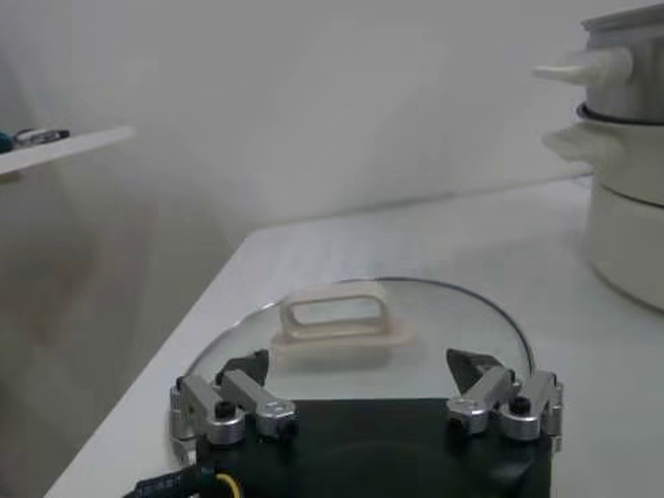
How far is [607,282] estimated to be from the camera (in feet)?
1.30

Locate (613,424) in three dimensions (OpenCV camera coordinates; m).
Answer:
(0.166, 0.103, 0.258)

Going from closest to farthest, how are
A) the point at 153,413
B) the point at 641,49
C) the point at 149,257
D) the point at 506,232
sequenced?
the point at 641,49 < the point at 153,413 < the point at 506,232 < the point at 149,257

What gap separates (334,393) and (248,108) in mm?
511

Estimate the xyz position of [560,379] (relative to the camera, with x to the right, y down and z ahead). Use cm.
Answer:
(15.6, 8.9, 29.9)

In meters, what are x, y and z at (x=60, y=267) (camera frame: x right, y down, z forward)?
(-0.518, 0.035, 0.843)

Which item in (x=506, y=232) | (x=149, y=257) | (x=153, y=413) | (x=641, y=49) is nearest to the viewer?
(x=641, y=49)

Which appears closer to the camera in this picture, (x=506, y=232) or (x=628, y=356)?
(x=628, y=356)

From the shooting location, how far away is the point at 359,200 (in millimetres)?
735

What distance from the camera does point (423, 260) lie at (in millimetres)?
517

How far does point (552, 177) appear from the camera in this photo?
0.69 meters

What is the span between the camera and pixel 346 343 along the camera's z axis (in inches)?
13.45

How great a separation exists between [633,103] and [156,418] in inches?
16.53

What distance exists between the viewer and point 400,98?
2.198ft

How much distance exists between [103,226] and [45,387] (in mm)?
434

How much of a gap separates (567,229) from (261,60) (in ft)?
1.60

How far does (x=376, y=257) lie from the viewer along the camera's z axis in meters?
0.55

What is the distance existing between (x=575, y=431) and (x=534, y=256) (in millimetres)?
243

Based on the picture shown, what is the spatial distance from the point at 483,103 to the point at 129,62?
549mm

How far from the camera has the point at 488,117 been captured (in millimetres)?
666

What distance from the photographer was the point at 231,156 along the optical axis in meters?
0.73

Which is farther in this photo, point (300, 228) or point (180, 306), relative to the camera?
point (180, 306)

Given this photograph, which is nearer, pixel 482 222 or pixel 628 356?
pixel 628 356
